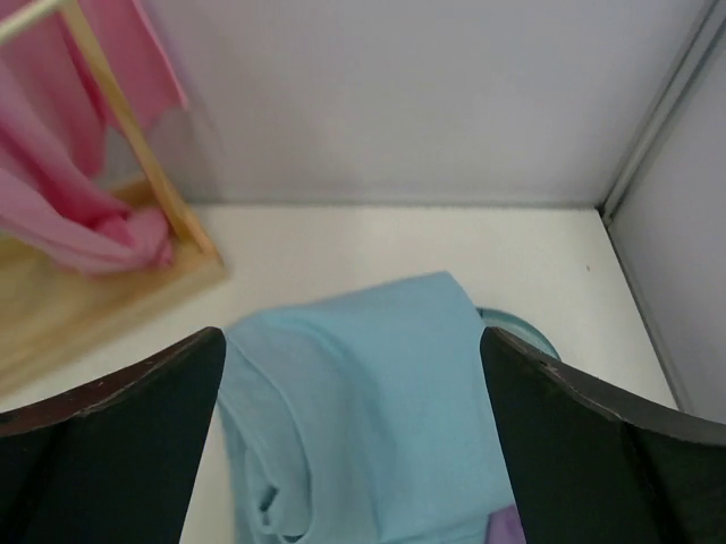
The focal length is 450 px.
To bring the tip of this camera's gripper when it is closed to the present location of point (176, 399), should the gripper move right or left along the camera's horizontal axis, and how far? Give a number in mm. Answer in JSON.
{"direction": "left", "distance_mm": 42}

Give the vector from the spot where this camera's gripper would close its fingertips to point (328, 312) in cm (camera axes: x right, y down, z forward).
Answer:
(-3.1, 1.7, 30.5)

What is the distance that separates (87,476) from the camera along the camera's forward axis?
0.073 meters

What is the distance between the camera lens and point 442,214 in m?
0.703

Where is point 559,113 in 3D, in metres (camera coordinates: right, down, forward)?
(0.272, -0.224, 0.610)

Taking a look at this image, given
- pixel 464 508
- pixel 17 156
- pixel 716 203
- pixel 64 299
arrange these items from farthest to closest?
pixel 64 299 → pixel 716 203 → pixel 17 156 → pixel 464 508

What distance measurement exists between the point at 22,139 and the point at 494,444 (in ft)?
1.697

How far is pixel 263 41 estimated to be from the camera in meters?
0.548

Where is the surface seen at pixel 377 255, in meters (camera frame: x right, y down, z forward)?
(0.021, -0.030, 0.653)

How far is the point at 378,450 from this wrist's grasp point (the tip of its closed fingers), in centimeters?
26.1

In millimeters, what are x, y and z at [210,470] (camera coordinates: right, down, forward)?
(-163, 208, 471)

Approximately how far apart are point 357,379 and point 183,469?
11.89 inches

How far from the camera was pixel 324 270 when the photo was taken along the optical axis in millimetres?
638

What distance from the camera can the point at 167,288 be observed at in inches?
22.36

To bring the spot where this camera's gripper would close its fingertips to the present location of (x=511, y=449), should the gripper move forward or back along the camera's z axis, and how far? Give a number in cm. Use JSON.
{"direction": "back", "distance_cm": 2.8}

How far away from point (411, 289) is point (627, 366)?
0.992 feet

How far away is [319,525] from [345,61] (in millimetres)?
517

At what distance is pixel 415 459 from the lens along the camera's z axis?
1.229 ft

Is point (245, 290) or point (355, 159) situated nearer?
point (245, 290)

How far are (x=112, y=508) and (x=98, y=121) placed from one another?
1.950 ft

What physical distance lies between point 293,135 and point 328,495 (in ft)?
1.611

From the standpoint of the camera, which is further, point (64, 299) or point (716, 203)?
point (64, 299)

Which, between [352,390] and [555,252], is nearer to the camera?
[352,390]

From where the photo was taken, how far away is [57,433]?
0.067 metres

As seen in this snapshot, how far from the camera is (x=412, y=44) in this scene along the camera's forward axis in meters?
0.545

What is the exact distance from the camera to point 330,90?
1.951ft

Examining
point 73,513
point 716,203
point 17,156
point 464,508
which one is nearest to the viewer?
point 73,513
